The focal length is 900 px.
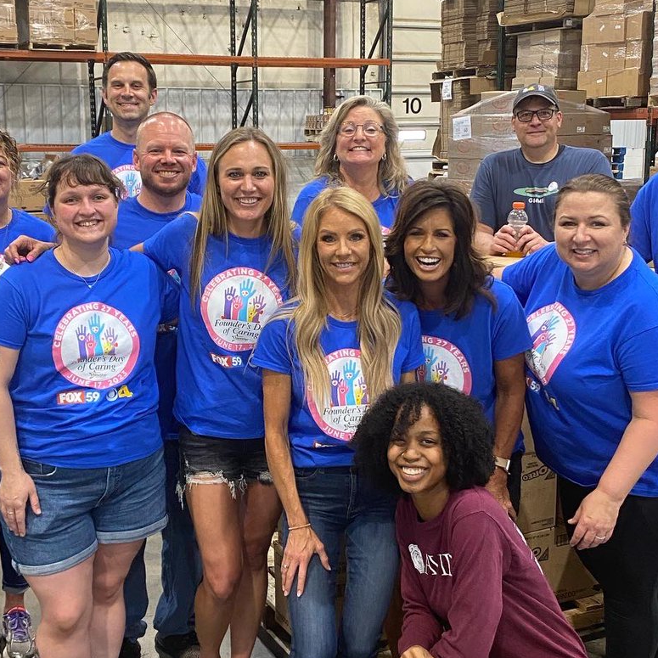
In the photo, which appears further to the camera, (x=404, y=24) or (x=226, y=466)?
(x=404, y=24)

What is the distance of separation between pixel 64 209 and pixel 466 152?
4459 mm

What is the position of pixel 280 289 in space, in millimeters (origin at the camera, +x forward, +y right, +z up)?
(2509, -136, 112)

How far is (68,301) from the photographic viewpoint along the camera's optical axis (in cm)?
227

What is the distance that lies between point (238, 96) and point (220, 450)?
27.6ft

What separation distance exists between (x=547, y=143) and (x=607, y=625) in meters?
1.82

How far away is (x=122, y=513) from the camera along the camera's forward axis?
2428mm

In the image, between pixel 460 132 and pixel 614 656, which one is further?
pixel 460 132

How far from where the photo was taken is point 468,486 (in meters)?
2.18

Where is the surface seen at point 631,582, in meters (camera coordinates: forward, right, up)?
(2.55, 0.84, -0.70)

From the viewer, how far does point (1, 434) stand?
7.35ft

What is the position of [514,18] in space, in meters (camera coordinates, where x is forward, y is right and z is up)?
(7.30, 1.50, 2.51)

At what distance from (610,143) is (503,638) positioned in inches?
195

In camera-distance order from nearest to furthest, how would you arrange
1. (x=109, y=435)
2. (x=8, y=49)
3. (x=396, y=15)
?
1. (x=109, y=435)
2. (x=8, y=49)
3. (x=396, y=15)

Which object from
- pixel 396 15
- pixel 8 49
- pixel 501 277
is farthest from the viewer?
pixel 396 15

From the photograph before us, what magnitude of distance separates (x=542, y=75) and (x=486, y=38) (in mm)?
940

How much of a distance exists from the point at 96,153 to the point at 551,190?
5.75 feet

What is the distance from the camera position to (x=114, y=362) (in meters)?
2.34

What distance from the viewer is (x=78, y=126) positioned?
31.8 ft

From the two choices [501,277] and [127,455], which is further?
[501,277]

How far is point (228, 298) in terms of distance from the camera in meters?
2.46

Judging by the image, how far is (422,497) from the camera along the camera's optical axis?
2213 mm

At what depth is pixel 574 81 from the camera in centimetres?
717
